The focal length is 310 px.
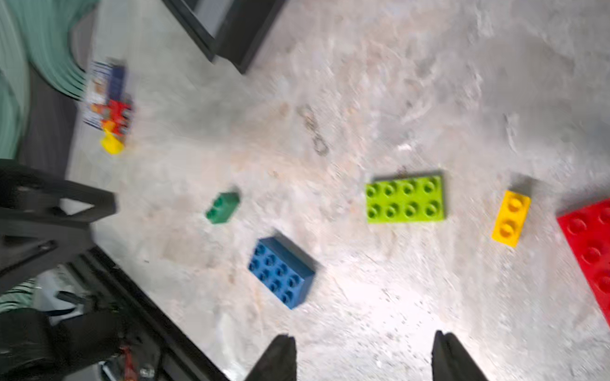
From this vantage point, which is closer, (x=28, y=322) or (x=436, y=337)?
(x=436, y=337)

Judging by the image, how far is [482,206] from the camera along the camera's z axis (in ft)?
0.677

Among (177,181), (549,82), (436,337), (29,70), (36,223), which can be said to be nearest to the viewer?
(436,337)

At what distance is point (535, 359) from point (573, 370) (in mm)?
21

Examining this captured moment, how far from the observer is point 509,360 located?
20.1cm

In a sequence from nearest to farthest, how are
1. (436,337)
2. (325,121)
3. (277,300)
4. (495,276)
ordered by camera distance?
(436,337) → (495,276) → (325,121) → (277,300)

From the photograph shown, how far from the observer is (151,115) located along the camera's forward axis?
44.0 centimetres

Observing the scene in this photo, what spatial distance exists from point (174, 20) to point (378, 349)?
1.373 ft

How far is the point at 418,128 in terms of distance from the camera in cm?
23.3

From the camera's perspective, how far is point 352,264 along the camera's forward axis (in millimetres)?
272

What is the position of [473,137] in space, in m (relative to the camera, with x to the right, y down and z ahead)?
(0.122, -0.036, 0.209)

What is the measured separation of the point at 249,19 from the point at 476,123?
22.8 cm

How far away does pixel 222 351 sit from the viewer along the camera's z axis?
1.214 ft

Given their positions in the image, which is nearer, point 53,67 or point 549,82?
point 549,82

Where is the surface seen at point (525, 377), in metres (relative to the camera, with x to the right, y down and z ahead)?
(0.149, 0.118, 0.195)

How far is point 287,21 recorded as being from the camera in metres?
0.304

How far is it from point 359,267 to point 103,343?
1.214ft

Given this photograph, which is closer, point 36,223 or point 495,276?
point 495,276

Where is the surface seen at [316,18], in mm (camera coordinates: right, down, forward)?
(12, -149, 285)

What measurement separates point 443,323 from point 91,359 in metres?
0.437

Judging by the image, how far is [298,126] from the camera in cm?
30.1

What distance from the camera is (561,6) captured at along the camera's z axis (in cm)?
17.3

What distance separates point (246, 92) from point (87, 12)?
0.419 metres
